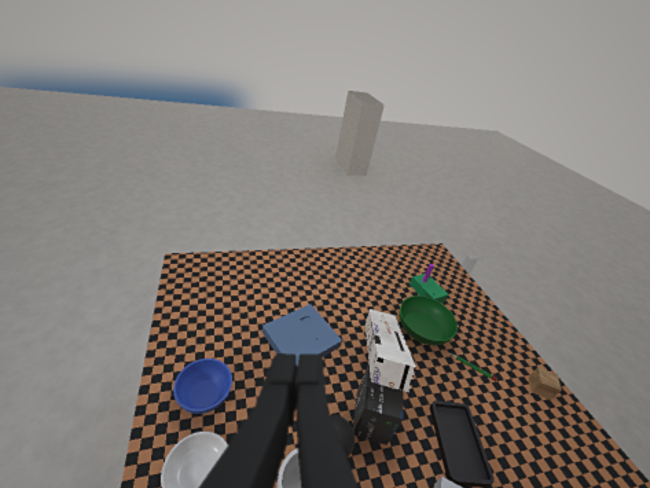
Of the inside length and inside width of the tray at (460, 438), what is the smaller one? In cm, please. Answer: 5
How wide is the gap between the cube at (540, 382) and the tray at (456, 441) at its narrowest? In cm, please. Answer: 15
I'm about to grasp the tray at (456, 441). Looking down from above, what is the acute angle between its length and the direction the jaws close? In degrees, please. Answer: 90
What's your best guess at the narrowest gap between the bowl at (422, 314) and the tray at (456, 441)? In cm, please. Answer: 10
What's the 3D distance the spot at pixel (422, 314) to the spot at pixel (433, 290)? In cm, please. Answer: 7
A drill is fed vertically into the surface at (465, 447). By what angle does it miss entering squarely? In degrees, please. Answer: 0
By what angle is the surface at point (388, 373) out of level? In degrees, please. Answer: 60
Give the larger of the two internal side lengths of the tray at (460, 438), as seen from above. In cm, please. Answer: 10
